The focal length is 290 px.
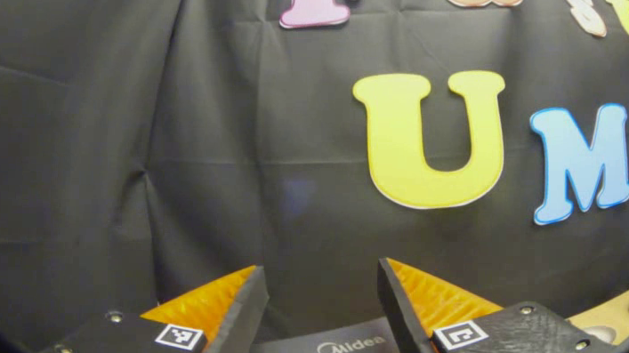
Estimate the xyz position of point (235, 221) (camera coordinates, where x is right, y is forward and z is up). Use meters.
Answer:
(-0.198, 0.694, -0.135)

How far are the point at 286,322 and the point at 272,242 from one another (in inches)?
10.88

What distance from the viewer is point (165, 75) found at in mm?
744

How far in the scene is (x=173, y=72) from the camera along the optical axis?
73.8 centimetres

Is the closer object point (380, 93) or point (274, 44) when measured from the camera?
point (380, 93)

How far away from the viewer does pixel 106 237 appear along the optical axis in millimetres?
577

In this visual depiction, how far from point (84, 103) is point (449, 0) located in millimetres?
1070

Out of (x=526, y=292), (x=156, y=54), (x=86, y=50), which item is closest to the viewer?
(x=86, y=50)

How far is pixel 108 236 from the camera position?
585 mm

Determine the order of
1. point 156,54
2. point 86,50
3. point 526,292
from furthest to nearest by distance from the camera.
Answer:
point 156,54 > point 526,292 > point 86,50

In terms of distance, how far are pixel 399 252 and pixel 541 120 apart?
51.4cm

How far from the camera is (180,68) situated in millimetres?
735

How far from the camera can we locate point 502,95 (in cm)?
57.6

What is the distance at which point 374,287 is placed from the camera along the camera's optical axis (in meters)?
0.641

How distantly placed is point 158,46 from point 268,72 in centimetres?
39.8

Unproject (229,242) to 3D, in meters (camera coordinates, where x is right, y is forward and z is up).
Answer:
(-0.217, 0.697, -0.200)

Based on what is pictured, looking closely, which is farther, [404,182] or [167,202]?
[167,202]

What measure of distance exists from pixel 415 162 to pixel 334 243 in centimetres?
28.2

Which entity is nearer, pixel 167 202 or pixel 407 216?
pixel 407 216

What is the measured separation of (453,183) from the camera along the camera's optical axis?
0.586 metres

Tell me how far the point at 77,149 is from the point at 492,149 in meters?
0.988

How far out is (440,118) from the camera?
61.1 cm

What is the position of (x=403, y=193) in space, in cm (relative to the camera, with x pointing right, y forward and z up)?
(19.5, 61.0, -4.8)
